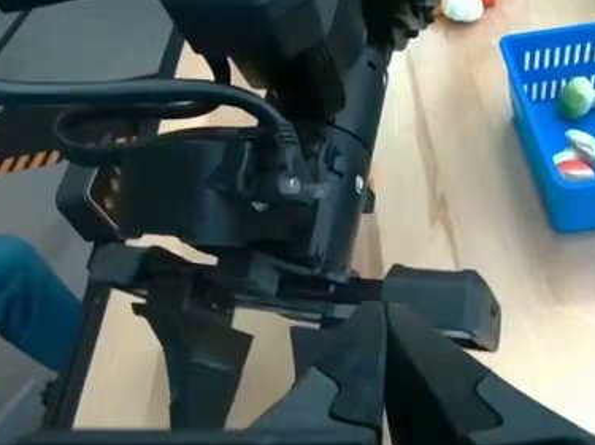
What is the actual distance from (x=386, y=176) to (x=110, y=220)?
0.640 feet

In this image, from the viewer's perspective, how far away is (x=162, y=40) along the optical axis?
7.511ft

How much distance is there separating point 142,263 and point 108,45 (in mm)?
2401

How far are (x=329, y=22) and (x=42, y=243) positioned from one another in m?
1.653

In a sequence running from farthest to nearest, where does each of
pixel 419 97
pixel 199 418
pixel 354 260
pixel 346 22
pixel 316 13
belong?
pixel 419 97
pixel 354 260
pixel 199 418
pixel 346 22
pixel 316 13

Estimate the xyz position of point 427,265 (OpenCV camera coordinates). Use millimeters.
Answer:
(81, 27, 314)

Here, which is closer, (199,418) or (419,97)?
(199,418)

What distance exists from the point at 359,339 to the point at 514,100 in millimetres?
318

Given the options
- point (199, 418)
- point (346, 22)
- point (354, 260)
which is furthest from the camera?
point (354, 260)

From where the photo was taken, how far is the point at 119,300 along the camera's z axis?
1.154 ft

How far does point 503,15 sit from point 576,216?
0.272 meters

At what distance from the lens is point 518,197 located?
0.332m

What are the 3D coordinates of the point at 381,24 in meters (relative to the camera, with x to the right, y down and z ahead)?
(0.039, -0.091, 0.237)

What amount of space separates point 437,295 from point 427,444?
10.1 cm

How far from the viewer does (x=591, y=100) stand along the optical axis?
1.139 feet

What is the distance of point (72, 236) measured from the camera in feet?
5.292

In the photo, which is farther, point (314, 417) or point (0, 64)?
point (0, 64)

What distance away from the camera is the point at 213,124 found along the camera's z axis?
1.502 feet

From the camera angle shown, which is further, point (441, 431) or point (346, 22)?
point (346, 22)

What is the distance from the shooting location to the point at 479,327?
6.42 inches

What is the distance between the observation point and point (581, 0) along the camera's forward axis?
1.522 ft

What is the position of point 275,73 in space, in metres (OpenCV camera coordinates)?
(-0.007, -0.051, 0.180)

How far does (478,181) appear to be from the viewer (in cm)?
34.9
